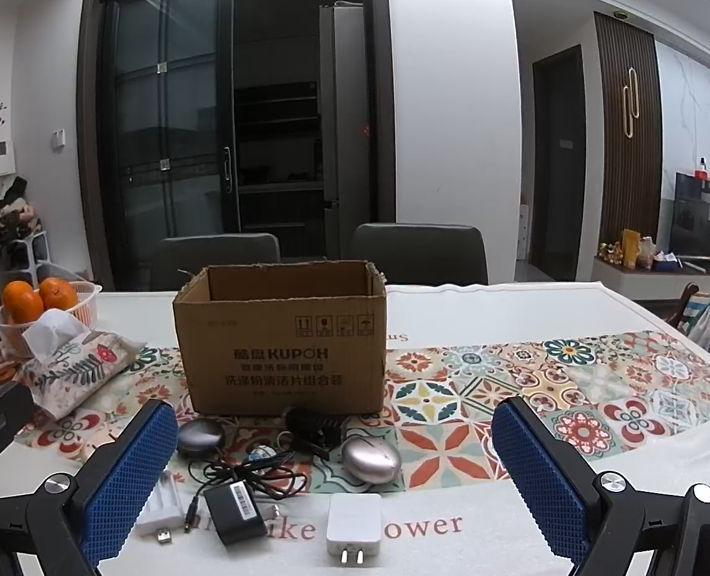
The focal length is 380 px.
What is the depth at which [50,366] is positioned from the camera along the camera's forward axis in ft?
1.272

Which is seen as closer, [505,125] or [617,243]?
[505,125]

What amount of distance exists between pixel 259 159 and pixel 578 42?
122.36 inches

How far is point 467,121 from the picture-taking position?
59.25 inches

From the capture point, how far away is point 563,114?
2773mm

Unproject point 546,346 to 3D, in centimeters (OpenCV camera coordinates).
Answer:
(32.4, 9.7, 58.3)

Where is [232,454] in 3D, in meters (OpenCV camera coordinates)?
(-0.130, 0.179, 0.366)

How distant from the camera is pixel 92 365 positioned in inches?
17.37

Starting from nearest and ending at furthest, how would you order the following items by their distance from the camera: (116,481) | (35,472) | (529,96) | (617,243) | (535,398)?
(116,481)
(35,472)
(535,398)
(617,243)
(529,96)

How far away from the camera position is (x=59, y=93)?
52.91 inches

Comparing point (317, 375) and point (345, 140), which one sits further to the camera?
point (345, 140)

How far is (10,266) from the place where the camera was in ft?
4.653

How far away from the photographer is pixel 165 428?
0.323 feet

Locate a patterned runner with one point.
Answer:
[544,392]

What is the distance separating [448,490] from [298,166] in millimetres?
3538

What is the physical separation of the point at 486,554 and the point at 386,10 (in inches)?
70.18

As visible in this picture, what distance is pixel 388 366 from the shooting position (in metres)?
0.546

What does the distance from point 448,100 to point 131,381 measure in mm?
1554

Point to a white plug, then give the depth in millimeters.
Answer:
[354,528], 258 millimeters
